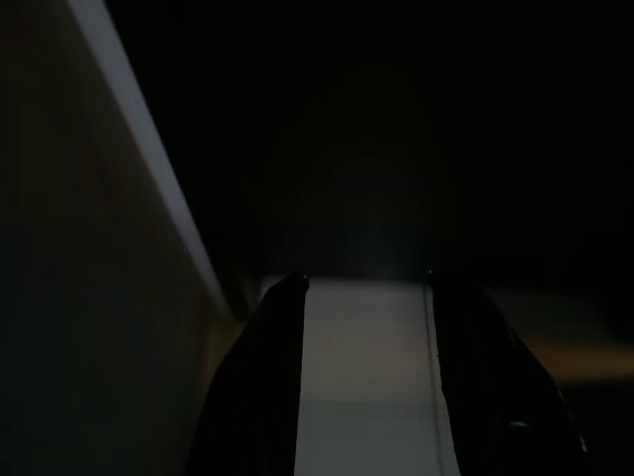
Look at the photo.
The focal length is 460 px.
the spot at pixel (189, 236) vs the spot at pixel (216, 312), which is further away the spot at pixel (216, 312)
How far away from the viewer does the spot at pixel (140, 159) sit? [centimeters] 59.0 centimeters
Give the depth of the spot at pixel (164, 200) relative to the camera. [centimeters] 67.2 centimeters
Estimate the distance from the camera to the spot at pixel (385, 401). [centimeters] 90.0 centimeters
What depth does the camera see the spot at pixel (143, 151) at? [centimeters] 59.8 centimeters
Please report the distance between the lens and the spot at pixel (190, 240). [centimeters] 77.0 centimeters
